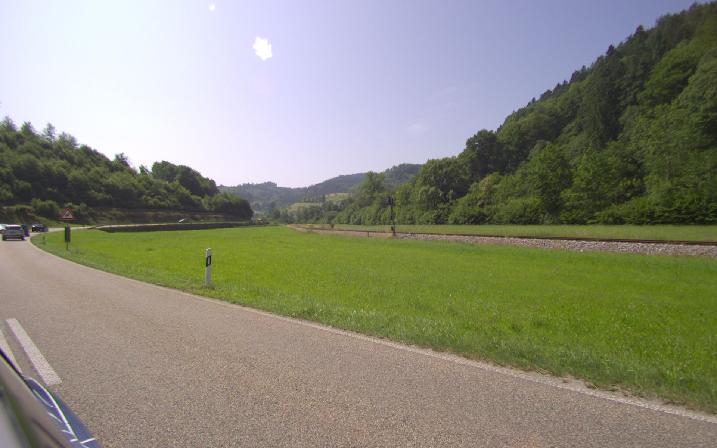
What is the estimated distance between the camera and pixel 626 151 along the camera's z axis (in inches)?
2488

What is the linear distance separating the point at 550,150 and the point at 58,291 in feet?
229

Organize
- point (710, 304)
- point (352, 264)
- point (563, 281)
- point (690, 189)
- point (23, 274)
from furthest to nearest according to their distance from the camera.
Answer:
point (690, 189)
point (352, 264)
point (23, 274)
point (563, 281)
point (710, 304)

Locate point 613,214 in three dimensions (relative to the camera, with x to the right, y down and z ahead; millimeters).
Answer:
(37878, -1233, 54216)

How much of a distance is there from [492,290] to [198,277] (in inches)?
422

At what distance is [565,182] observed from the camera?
6230cm

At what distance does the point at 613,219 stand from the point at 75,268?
62.6m

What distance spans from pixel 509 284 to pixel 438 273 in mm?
3130

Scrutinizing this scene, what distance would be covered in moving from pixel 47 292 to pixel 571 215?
66.1 metres

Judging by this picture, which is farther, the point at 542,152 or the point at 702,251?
the point at 542,152

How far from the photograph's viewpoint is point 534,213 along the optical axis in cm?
6597

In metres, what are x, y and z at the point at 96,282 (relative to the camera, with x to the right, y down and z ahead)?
(-7.60, 1.71, 11.06)

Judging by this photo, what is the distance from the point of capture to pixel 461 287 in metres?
10.8

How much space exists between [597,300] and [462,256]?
37.8 ft

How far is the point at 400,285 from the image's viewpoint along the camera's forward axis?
11.4m

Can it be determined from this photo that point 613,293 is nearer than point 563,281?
Yes

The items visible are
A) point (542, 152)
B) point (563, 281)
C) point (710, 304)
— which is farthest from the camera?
point (542, 152)

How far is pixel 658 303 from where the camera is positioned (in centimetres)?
839

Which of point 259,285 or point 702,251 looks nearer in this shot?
point 259,285

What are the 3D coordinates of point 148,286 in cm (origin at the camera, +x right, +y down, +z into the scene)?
(-562, 171, 1024)

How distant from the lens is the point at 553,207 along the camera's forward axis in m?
64.2

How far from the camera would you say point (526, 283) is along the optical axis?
37.1 feet

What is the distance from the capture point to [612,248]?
72.0 feet
